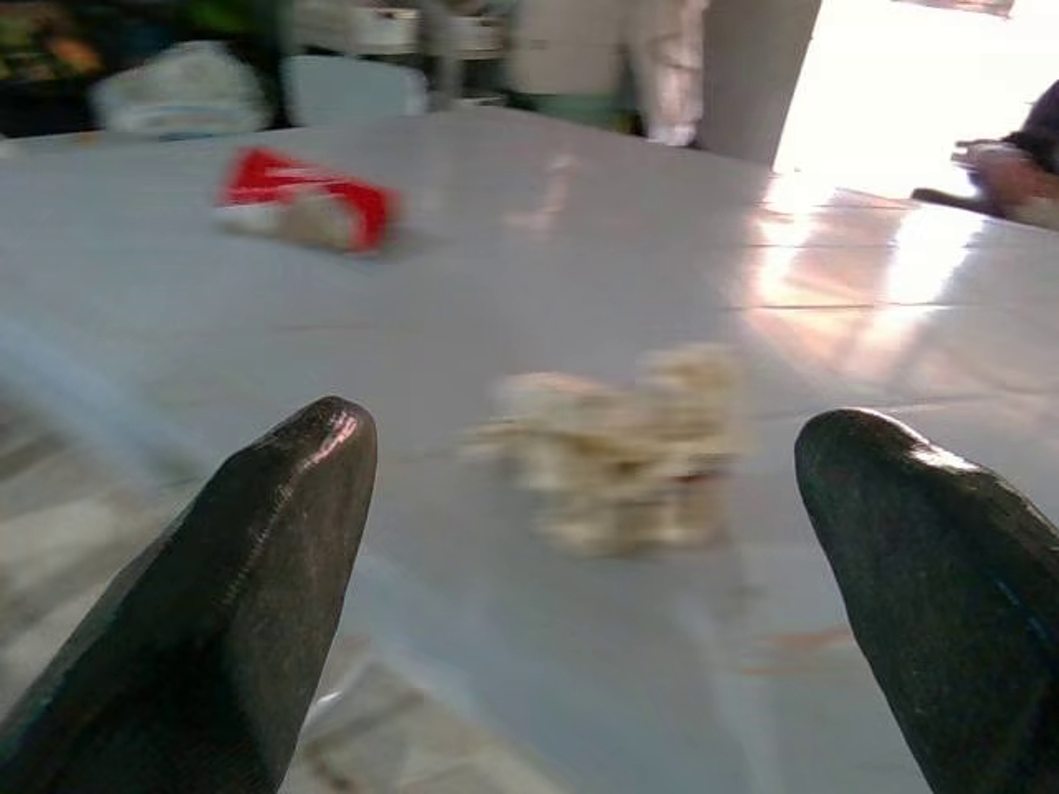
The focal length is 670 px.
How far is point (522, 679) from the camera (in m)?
0.172
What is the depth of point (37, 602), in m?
0.992
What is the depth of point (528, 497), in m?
0.229
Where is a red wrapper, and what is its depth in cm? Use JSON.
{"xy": [285, 197], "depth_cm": 40.6}
